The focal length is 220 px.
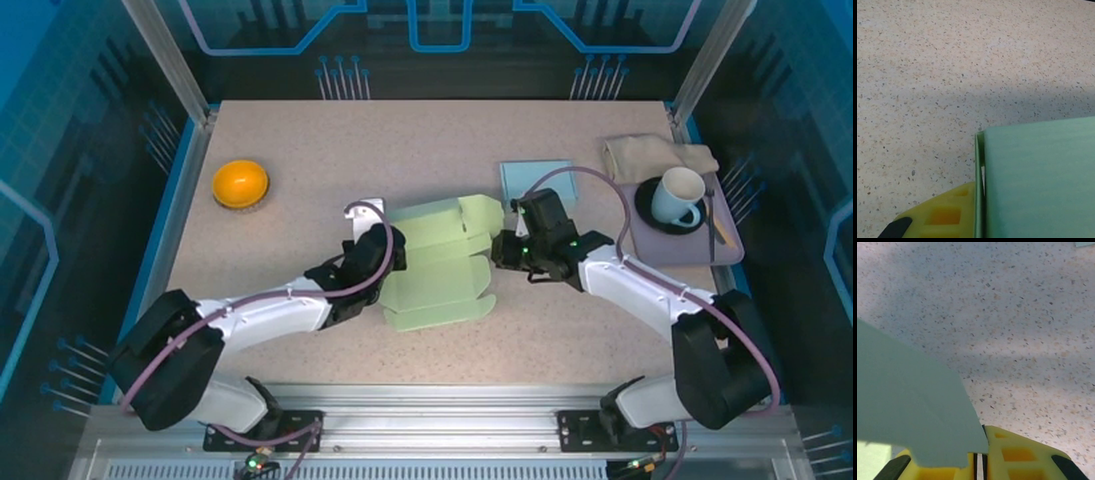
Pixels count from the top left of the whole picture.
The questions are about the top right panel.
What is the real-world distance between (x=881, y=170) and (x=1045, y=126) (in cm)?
18.9

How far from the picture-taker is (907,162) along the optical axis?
21.8 cm

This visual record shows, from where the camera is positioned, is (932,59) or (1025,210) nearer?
(1025,210)

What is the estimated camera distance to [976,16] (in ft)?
1.197

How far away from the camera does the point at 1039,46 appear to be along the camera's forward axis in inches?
13.54

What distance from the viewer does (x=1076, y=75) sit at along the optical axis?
1.046 ft

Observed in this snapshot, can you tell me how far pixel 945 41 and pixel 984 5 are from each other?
0.128 m

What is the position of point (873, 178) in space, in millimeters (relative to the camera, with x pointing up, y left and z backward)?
(-56, 96, -206)

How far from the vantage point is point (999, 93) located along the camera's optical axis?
0.281 m

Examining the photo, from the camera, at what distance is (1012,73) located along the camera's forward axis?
0.303 metres

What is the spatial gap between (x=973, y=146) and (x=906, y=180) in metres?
0.075

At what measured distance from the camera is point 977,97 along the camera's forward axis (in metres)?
0.273

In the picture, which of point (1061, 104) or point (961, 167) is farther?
point (1061, 104)

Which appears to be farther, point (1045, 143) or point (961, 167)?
point (961, 167)

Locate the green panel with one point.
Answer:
(1074, 183)

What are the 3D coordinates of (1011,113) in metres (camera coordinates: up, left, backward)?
(0.007, -0.044, -0.266)

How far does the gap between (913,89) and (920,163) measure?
0.314 ft

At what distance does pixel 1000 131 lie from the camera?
0.216 ft
